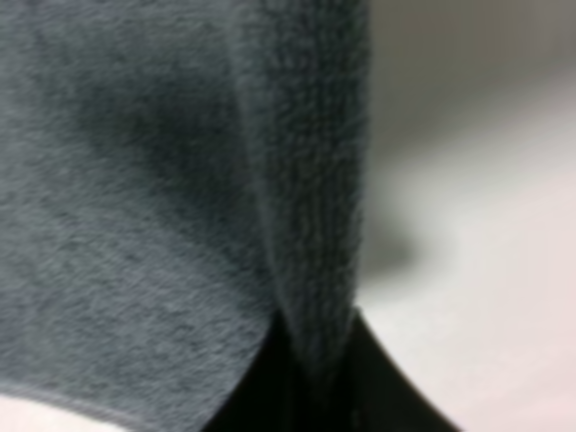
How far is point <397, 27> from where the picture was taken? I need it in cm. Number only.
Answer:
13.4
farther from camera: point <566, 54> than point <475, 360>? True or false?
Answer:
False
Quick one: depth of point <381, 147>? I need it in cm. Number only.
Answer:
14.5
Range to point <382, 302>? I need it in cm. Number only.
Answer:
16.1
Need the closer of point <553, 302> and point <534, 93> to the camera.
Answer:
point <534, 93>
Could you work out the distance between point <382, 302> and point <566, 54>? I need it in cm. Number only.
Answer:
8.1
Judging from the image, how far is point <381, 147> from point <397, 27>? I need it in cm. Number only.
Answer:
3.0
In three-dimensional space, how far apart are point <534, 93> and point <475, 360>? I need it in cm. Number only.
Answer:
8.0
